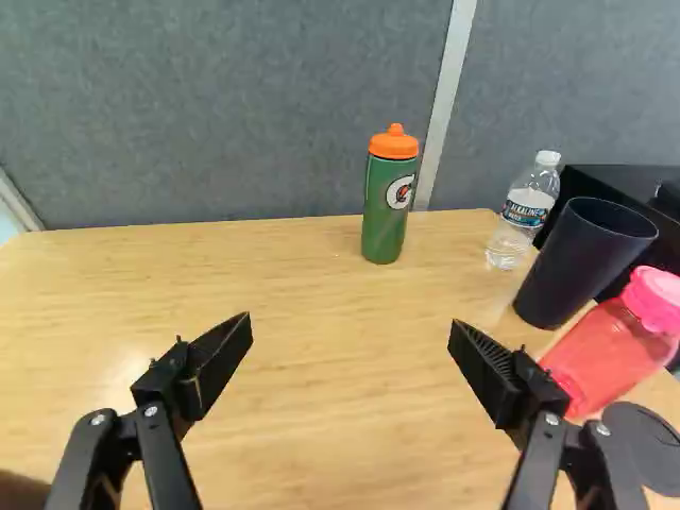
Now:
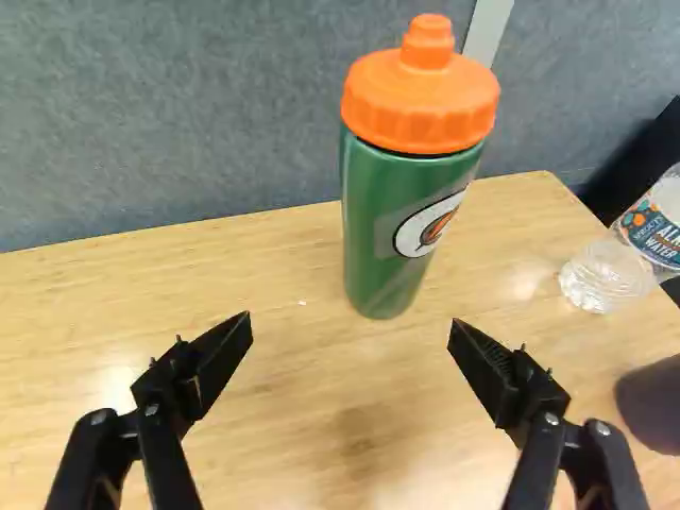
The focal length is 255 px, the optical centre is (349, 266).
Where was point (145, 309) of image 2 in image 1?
[249, 252]
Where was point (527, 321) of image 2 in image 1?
[465, 270]
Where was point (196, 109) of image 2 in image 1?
[293, 158]
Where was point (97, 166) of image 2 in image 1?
[235, 181]
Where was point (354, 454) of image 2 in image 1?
[363, 311]
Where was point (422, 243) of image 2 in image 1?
[397, 200]
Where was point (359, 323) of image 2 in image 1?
[368, 265]
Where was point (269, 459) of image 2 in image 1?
[318, 309]
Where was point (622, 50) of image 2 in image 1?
[519, 141]
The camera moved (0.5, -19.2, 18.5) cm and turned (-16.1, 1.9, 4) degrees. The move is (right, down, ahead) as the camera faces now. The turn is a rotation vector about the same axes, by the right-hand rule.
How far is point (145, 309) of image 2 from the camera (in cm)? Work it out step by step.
Match in image 1: (249, 252)
Lens distortion: small
With the camera's turn undone = (249, 252) rotated by (16.1, -1.9, -4) degrees = (230, 184)
Parallax in y = 184 − 309 = -125 px
Pixels from centre = 184 − 266 = -82 px
Depth = (focal length × move down − pixels from centre × move ahead) / parallax = (255 × (-19.2) − (-82) × 18.5) / (-125) = (-4896 − (-1517)) / (-125) = -3379 / (-125) = 27.0 cm
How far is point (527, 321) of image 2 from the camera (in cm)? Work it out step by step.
Match in image 1: (465, 270)
Lens distortion: small
With the camera's turn undone = (465, 270) rotated by (16.1, -1.9, -4) degrees = (457, 189)
Parallax in y = 189 − 321 = -132 px
Pixels from centre = 189 − 266 = -77 px
Depth = (focal length × move down − pixels from centre × move ahead) / parallax = (255 × (-19.2) − (-77) × 18.5) / (-132) = (-4896 − (-1424.5)) / (-132) = -3471.5 / (-132) = 26.3 cm
